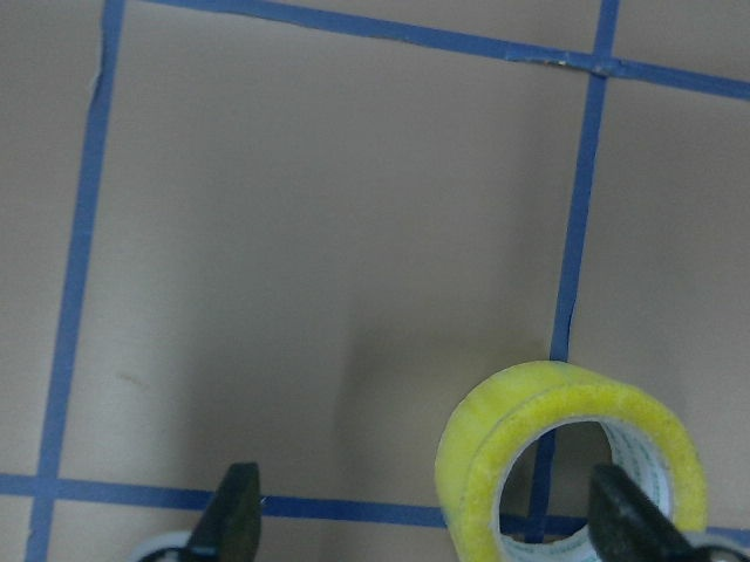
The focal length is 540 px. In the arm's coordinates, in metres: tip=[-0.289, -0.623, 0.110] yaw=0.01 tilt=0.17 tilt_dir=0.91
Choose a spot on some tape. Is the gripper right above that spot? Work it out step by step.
Tape: pixel (537, 397)
Spot straight below the gripper: (380, 402)
Gap right in the picture ≈ 0.062 m
Gap up in the picture ≈ 0.009 m
Picture right, in the arm's axes = (cos(yaw), sin(yaw)) = (cos(0.01), sin(0.01)) = (1.000, 0.010)
Picture up, in the arm's axes = (-sin(yaw), cos(yaw)) = (-0.010, 1.000)
Move = gap right * picture right + gap up * picture up = 0.062 * (1.000, 0.010) + 0.009 * (-0.010, 1.000) = (0.062, 0.010) m
New position = tip + move = (-0.289, -0.623) + (0.062, 0.010) = (-0.227, -0.613) m
Distance to move = sqrt(0.062^2 + 0.010^2) = 0.063 m
Lined up (within 0.02 m)? 0.063 >= 0.02, so no
